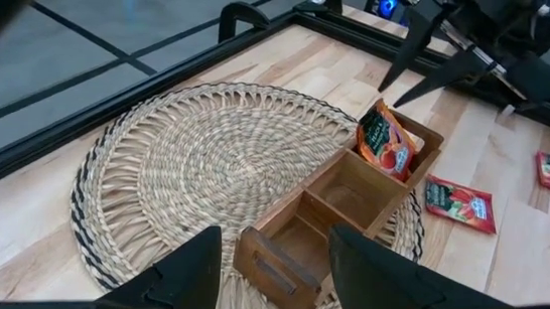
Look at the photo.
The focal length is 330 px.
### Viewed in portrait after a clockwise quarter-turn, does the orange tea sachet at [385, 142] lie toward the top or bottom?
bottom

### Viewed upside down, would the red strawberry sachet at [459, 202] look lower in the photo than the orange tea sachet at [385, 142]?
no

